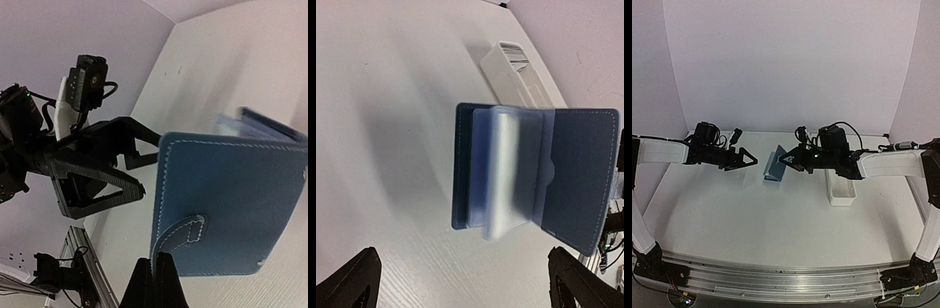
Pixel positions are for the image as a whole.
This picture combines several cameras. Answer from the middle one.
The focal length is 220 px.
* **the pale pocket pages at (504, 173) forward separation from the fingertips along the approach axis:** 55 millimetres
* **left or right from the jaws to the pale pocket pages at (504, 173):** Right
